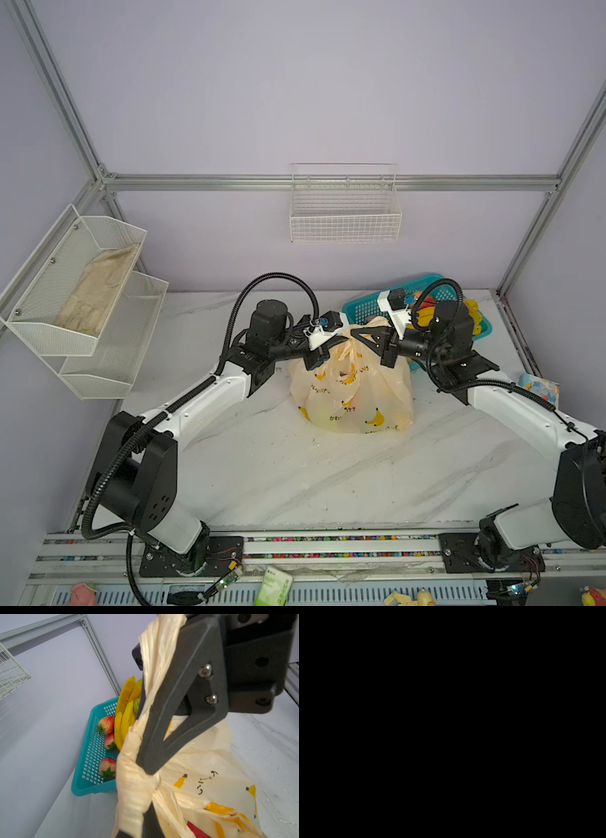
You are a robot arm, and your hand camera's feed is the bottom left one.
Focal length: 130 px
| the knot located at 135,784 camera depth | 6.9 cm |
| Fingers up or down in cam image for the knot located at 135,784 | up |
